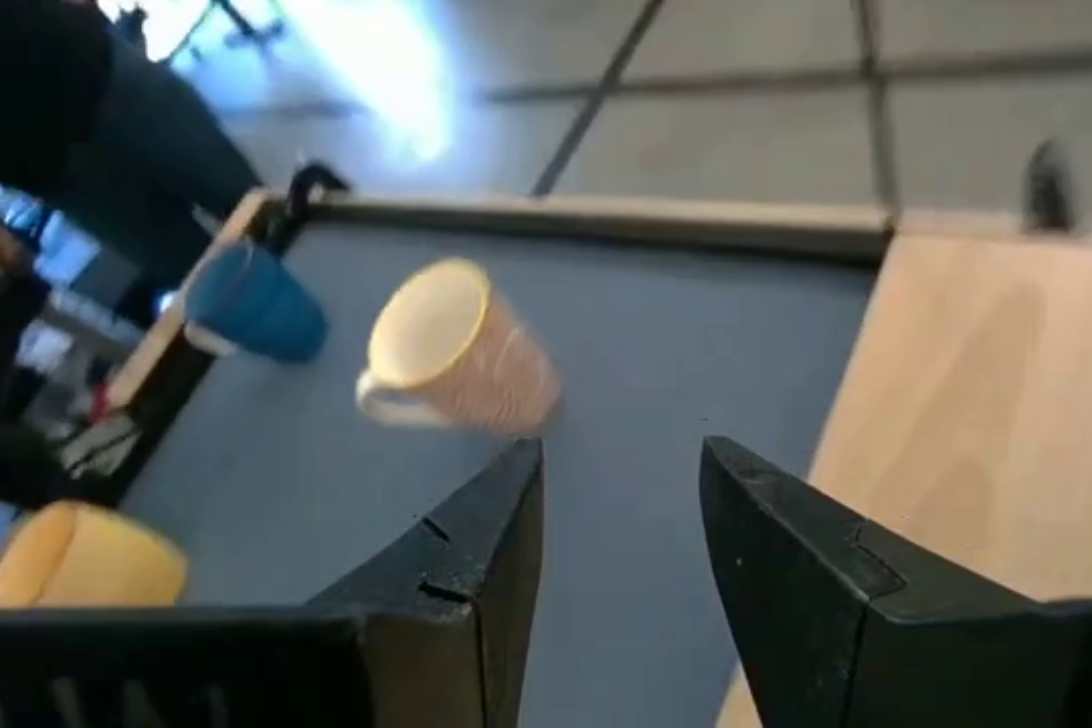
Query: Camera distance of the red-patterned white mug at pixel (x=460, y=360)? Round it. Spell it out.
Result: Thirteen inches
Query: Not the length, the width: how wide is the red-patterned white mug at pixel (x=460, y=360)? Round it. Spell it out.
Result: Four inches
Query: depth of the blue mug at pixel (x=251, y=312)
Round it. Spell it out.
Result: Nineteen inches
